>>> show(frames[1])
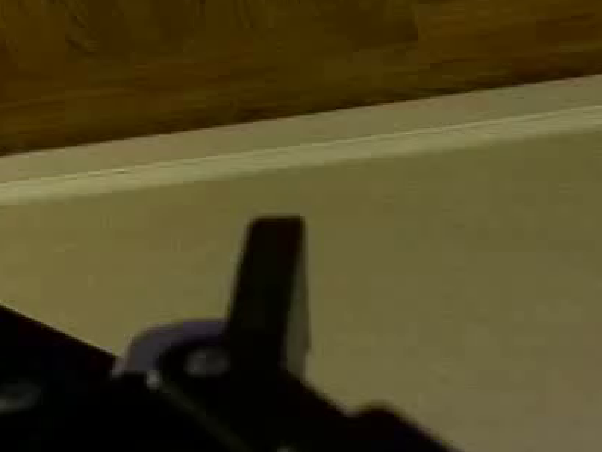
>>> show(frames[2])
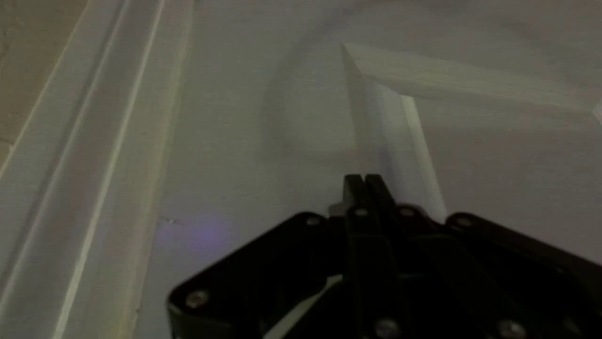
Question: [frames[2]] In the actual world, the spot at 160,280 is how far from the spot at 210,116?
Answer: 0.10 meters

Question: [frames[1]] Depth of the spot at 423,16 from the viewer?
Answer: 1.44 meters

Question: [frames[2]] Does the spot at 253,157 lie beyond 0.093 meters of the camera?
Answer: yes

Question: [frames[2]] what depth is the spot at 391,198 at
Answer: 0.14 meters

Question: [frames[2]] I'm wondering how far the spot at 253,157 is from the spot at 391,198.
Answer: 0.09 meters

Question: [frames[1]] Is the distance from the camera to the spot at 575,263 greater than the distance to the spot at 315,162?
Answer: no

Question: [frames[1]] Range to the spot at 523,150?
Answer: 1.32 meters

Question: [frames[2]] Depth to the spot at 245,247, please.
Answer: 0.11 meters

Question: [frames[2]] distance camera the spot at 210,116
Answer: 0.21 meters

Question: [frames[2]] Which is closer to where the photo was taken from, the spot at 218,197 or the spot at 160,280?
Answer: the spot at 160,280

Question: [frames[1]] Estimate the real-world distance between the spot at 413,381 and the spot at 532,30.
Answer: 0.61 meters

